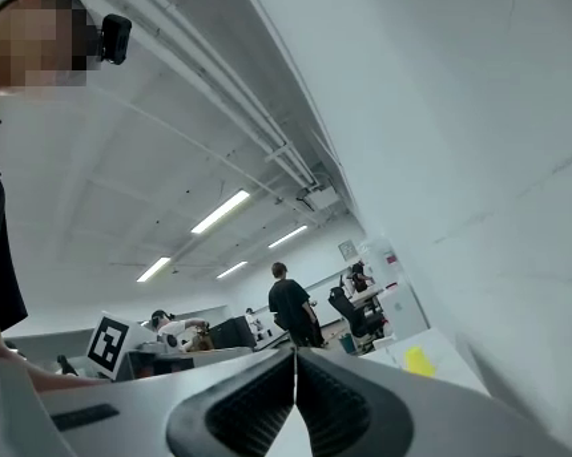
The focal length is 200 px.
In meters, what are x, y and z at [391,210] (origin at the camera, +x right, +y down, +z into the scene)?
(0.525, -0.095, 0.922)

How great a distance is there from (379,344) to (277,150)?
92.03 inches

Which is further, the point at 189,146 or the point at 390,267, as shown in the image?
the point at 189,146

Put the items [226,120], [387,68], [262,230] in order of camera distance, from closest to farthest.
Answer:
[387,68] < [226,120] < [262,230]

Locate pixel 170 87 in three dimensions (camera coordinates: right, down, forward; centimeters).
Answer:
(-126.9, -155.9, 181.9)

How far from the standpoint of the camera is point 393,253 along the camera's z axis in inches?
60.76

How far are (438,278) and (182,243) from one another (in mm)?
5128

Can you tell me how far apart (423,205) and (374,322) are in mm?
2398

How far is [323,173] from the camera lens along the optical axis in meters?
3.776

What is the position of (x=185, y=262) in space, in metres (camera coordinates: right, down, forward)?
(-2.731, 0.889, 5.115)

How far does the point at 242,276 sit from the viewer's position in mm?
5209

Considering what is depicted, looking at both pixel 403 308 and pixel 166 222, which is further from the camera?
pixel 166 222

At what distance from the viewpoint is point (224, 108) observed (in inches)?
60.81

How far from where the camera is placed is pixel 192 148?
104.04 inches

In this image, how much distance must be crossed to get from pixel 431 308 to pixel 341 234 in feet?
12.809

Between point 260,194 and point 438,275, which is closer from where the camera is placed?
point 438,275

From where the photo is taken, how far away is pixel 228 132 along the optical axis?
2.676 meters

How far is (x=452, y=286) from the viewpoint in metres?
0.492

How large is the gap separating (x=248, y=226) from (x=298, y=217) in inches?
50.89

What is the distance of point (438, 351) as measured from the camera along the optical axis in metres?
0.446

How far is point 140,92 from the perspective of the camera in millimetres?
1703

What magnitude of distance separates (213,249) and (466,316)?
5388 millimetres

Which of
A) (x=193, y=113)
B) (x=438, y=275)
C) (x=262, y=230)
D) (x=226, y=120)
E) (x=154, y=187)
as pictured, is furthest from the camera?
(x=262, y=230)
